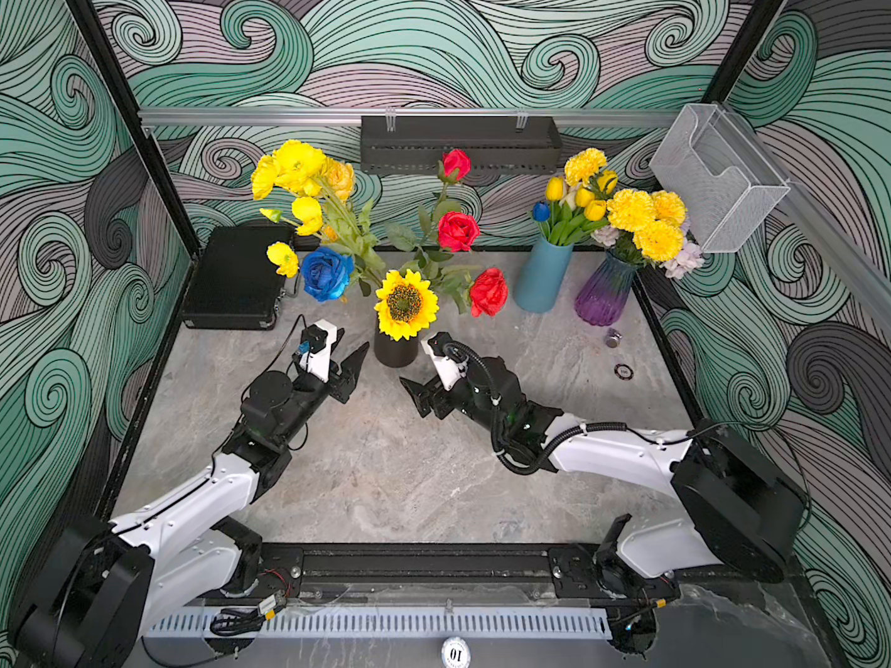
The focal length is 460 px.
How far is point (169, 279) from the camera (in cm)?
115.7
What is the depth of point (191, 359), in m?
1.022
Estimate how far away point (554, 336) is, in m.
1.062
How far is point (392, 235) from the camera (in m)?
0.697
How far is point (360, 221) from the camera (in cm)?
74.1
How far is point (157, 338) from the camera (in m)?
1.098
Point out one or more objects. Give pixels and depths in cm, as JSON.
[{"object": "yellow tulip bouquet", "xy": [562, 216], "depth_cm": 89.3}, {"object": "teal ceramic vase", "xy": [539, 284], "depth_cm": 102.4}]
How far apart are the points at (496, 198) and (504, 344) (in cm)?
37.8
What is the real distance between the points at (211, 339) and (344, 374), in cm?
47.4
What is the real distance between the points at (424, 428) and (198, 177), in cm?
79.1
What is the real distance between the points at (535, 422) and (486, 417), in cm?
7.7
